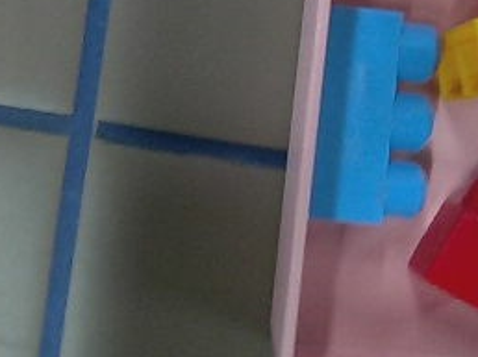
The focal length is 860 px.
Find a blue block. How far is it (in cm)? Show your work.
Pixel: (377, 52)
Endpoints: (365, 222), (387, 12)
Size in pixels = √((387 − 365)² + (222 − 12)²) = 211 px
Actual size ≈ 9.1 cm
Distance = focal length × actual size / size in pixels = 860 × 9.1 / 211 = 37.1 cm
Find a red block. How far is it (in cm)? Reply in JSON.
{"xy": [462, 256], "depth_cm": 38.1}
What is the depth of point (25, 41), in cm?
39.1
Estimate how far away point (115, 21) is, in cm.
39.3
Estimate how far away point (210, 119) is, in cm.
39.9
